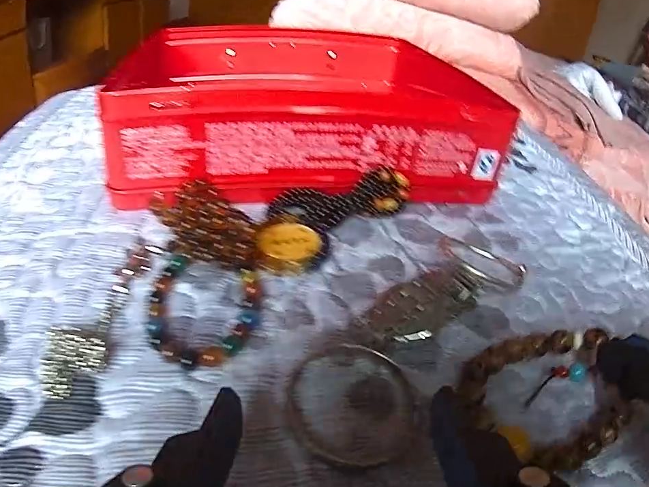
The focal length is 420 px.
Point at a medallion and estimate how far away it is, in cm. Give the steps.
Location: (290, 247)
Edges: (256, 247), (321, 247)
Size in the image = 321 - 256 = 65 px
Actual size ≈ 3.0 cm
Depth = focal length · actual size / size in the image = 420 · 3.0 / 65 = 19.4 cm
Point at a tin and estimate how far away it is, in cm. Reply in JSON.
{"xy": [300, 121], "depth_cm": 19.9}
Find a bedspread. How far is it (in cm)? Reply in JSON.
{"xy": [573, 230], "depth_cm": 26.2}
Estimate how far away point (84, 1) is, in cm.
148.5
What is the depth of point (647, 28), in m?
1.76
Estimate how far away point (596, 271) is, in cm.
22.9
